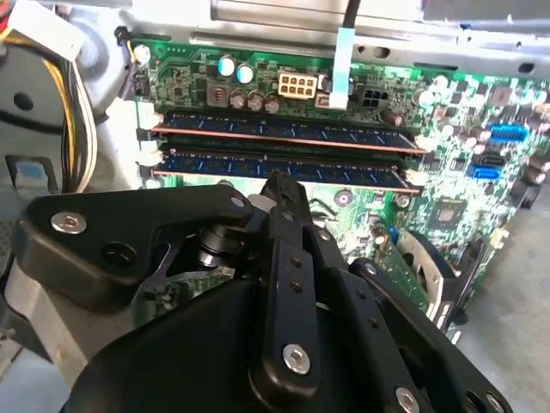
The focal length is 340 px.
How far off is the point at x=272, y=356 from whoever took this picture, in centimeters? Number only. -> 6.1
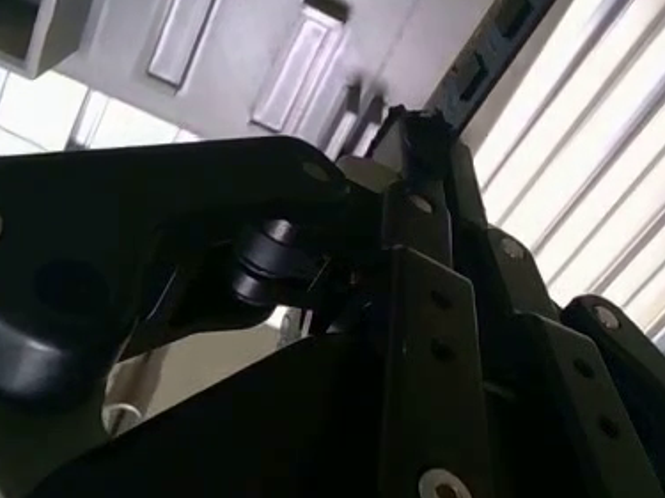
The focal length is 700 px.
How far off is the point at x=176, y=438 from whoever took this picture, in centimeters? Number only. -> 6.8
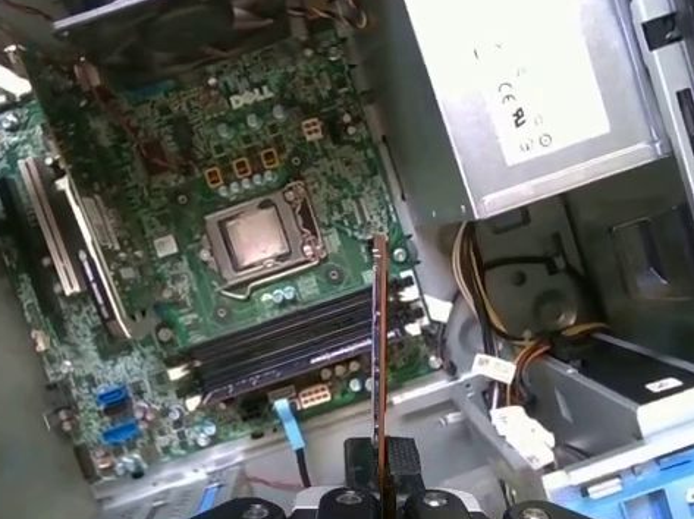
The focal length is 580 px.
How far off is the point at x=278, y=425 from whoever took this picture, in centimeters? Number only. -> 38.0
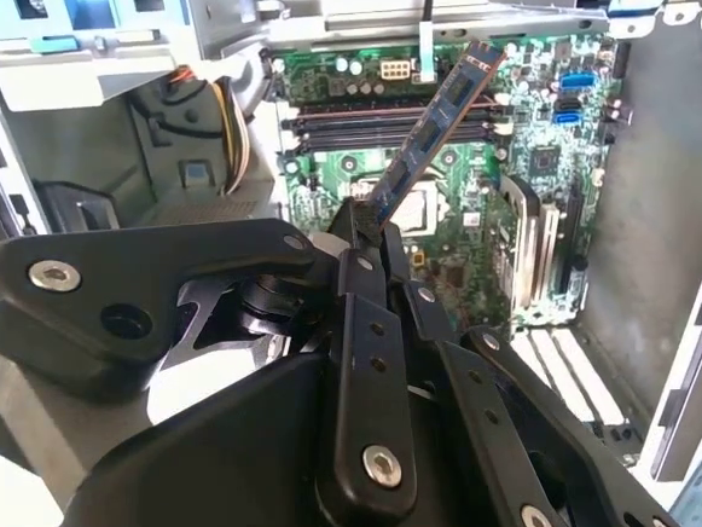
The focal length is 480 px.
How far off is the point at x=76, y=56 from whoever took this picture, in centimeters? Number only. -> 18.6
